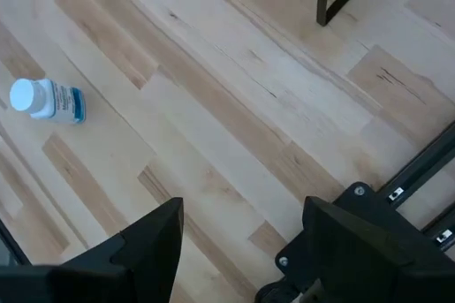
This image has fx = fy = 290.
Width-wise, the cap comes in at 4.2 cm.
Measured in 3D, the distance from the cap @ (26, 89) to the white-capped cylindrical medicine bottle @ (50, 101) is 2.8 cm.
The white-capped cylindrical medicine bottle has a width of 4.9 cm.
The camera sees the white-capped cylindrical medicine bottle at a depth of 35.6 cm.
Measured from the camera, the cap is 33.7 cm away.
